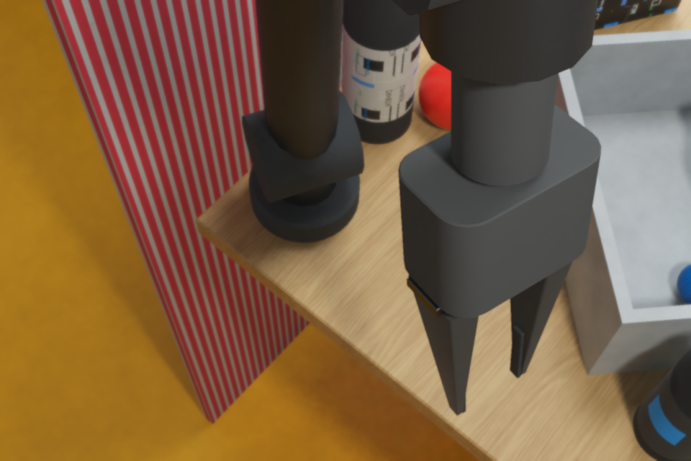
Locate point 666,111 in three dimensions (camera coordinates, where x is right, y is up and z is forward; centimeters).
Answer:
(34.7, 12.9, 100.0)

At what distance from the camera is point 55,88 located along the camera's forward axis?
82.63 inches

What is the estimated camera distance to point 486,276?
398mm

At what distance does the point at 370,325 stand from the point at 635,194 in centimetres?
31.0

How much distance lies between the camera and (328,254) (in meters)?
0.914

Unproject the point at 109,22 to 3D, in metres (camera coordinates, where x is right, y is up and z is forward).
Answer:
(-0.208, 0.183, 0.817)

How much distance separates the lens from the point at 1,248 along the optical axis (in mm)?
1898

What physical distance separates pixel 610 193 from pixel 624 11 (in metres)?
0.234

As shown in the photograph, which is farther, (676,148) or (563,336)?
(676,148)

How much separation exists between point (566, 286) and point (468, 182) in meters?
0.542

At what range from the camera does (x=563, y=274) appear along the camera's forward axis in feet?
1.516

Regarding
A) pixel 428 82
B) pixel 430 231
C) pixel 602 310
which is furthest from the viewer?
pixel 428 82

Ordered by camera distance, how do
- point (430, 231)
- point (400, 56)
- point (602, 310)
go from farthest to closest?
point (400, 56) → point (602, 310) → point (430, 231)

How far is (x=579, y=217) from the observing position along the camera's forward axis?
412 mm

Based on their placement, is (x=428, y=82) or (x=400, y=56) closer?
(x=400, y=56)

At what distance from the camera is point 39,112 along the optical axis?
206.6cm

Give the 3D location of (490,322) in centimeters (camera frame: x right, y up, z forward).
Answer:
(13.8, -8.7, 88.0)

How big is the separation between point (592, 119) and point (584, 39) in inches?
27.22

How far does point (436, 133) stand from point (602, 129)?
178 millimetres

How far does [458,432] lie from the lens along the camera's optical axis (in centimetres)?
83.1

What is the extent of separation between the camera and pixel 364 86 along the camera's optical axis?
899 mm

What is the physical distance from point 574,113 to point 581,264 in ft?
0.457
